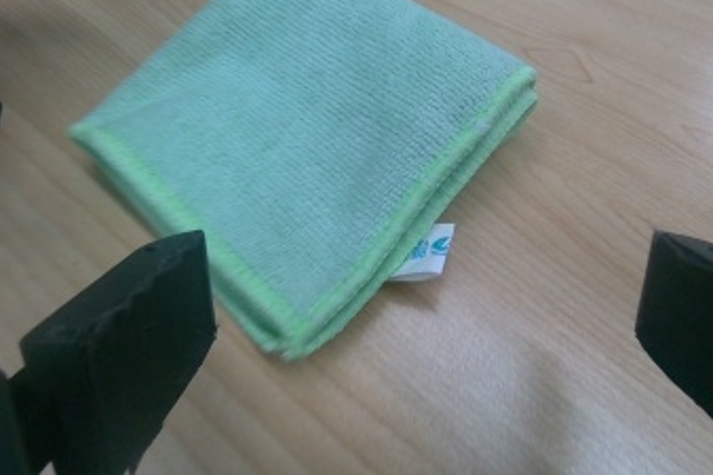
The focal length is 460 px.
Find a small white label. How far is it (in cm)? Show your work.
Position in the image: (427, 254)
Edge pixels: (411, 279), (454, 230)
Apparent size = sqrt((454 - 411)^2 + (279 - 230)^2) = 65 px
Real size ≈ 2.0 cm
Distance from the camera = focal length * real size / apparent size = 460 * 2.0 / 65 = 14.2 cm
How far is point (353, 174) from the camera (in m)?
0.14
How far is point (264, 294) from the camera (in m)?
0.13
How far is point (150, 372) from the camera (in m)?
0.07
